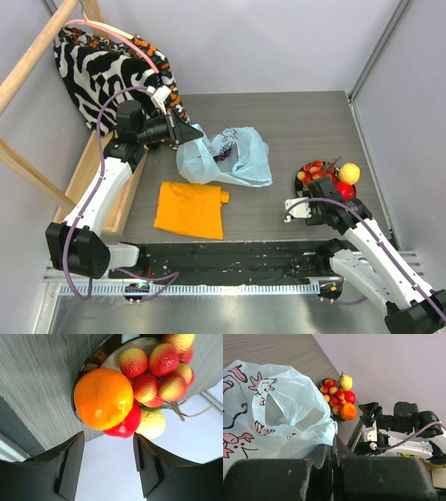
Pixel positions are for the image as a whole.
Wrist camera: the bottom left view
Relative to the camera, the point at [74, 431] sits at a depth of 31.4 centimetres.
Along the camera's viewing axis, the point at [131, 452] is 43.7 centimetres out.
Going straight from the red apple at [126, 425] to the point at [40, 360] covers 14.8 centimetres.
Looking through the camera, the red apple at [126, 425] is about 22.2 centimetres away.
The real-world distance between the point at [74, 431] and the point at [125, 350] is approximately 21.2 centimetres.
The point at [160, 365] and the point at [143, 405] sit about 11.4 centimetres from each other.
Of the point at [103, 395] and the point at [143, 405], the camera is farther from the point at [143, 405].
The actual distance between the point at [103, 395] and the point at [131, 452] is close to 33.0 centimetres.
